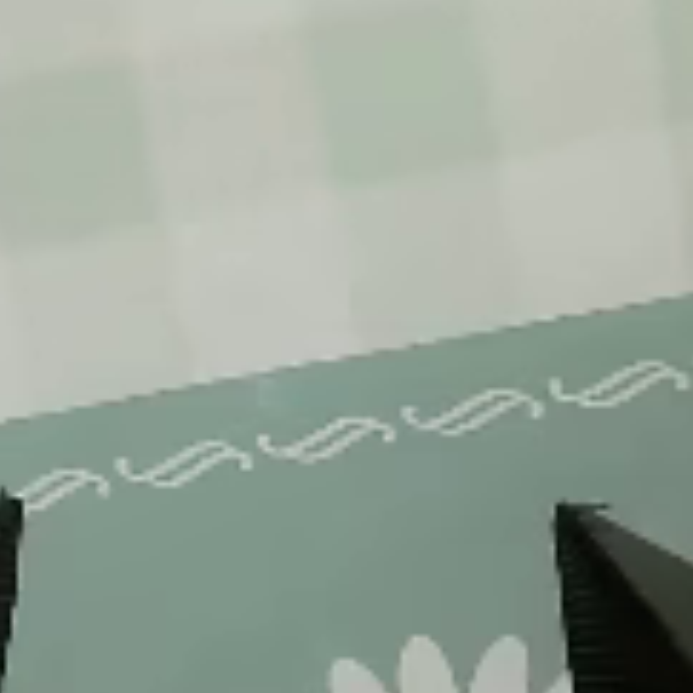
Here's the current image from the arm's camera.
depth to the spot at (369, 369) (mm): 321
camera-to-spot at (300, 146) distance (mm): 312
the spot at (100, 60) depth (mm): 308
